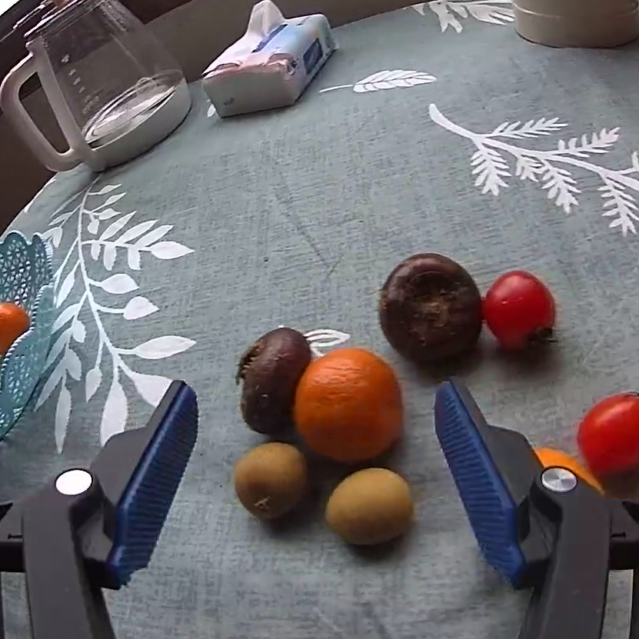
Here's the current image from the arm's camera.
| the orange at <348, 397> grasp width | 0.037 metres |
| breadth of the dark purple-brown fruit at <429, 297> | 0.039 metres |
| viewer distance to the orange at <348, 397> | 0.147 metres |
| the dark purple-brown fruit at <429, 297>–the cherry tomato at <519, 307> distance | 0.035 metres |
